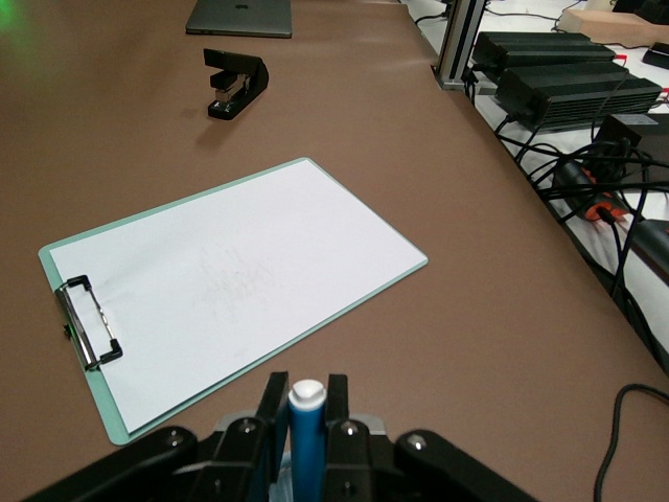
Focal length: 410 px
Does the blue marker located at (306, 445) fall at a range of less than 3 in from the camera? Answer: no
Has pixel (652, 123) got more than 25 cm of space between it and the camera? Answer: yes
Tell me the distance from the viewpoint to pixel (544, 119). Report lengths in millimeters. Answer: 625 mm
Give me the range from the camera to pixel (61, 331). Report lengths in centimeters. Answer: 32.2 cm
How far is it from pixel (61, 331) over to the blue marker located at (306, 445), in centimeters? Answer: 27.8 cm
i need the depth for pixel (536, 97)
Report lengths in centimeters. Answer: 62.5 cm
